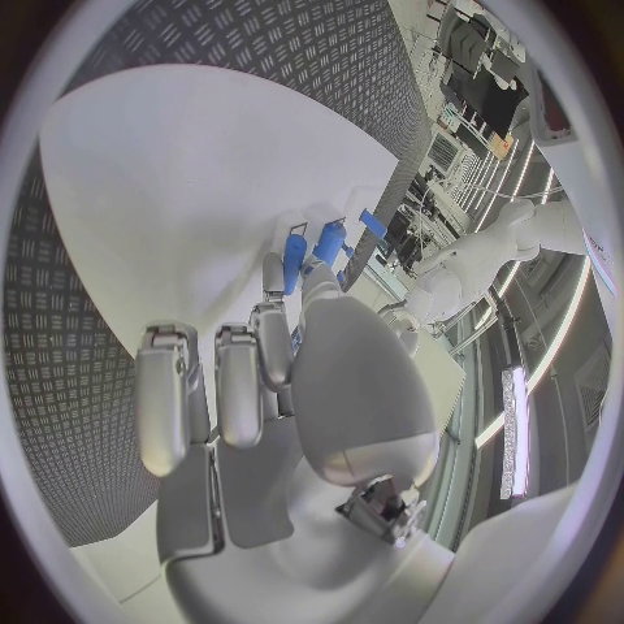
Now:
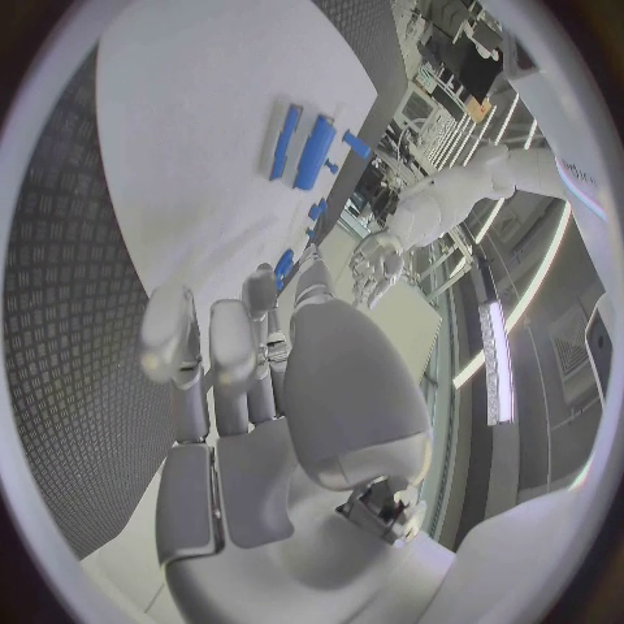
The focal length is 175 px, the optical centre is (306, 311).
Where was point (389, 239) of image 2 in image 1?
[406, 314]
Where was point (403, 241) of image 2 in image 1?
[421, 319]
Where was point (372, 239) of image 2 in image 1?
[390, 312]
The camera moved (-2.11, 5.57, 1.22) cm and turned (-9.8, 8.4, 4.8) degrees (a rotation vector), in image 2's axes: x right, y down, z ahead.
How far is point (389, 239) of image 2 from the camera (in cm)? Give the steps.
Match in image 1: (406, 314)
Lens distortion: too large to triangulate
Depth by eye ≈ 33.5 cm
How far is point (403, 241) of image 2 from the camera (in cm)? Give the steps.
Match in image 1: (421, 319)
Lens distortion: too large to triangulate
Depth by eye ≈ 32.4 cm
